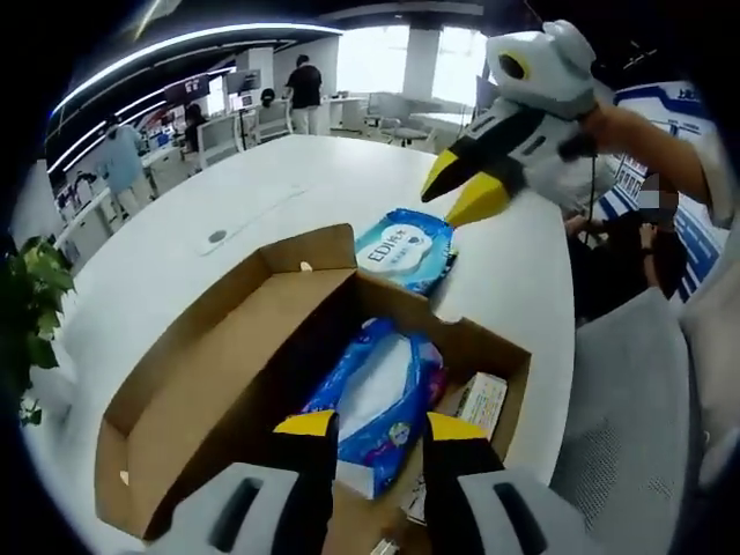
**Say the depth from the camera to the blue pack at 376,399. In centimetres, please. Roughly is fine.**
16 centimetres

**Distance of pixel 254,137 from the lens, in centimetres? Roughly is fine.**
216 centimetres

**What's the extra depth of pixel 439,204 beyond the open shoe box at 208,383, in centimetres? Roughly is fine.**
32 centimetres

